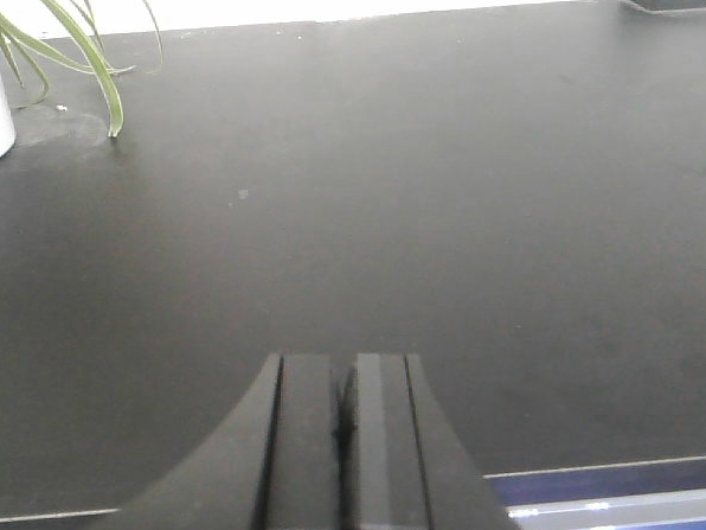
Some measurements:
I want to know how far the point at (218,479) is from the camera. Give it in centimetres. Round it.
8
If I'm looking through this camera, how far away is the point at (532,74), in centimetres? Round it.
62
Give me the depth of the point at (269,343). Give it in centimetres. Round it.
31
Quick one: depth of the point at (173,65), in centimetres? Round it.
73
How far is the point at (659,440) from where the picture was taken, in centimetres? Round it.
25
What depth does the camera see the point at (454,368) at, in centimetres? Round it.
29
